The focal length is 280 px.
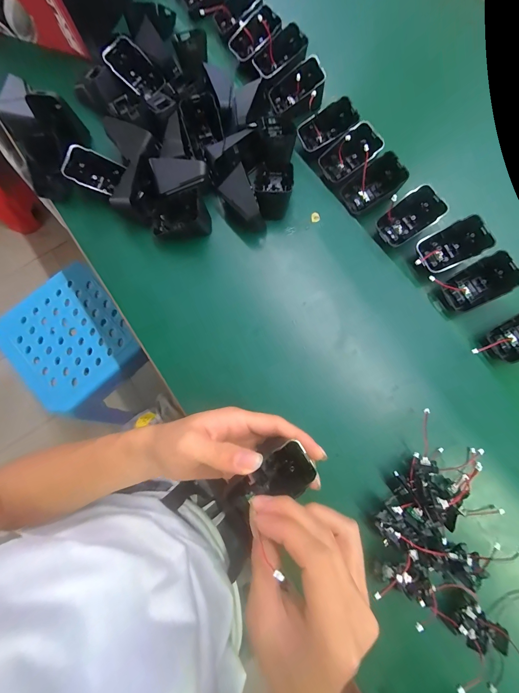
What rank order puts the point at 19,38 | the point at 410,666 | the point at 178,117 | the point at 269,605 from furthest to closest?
1. the point at 19,38
2. the point at 178,117
3. the point at 410,666
4. the point at 269,605

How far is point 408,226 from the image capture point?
1.119 feet

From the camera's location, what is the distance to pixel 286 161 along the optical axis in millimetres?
344

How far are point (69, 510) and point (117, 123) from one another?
17.24 inches

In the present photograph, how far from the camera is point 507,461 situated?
302 millimetres

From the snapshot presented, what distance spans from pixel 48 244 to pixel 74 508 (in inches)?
50.46

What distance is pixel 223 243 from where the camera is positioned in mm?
356

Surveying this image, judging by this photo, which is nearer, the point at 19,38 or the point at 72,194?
the point at 72,194

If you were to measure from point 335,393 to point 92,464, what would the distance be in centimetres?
26.1

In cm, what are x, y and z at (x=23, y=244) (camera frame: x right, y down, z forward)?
(-96.8, -41.8, 116.0)

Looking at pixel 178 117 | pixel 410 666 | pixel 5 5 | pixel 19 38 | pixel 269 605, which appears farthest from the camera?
pixel 19 38

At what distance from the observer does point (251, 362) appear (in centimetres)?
34.2

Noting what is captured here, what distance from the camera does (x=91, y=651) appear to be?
0.213 m

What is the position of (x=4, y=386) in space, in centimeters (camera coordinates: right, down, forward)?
(-95.1, 15.1, 105.6)

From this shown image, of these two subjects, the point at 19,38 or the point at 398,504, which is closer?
the point at 398,504

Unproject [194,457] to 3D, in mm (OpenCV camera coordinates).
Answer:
(-50, 85, 217)

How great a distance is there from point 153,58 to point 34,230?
1158mm

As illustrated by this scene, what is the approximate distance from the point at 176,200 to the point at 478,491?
458mm

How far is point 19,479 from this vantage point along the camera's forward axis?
29.5 cm

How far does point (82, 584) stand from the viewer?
9.58 inches

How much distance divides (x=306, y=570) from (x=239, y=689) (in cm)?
29.3

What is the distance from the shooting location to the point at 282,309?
34.0 centimetres

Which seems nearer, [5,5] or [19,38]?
[5,5]
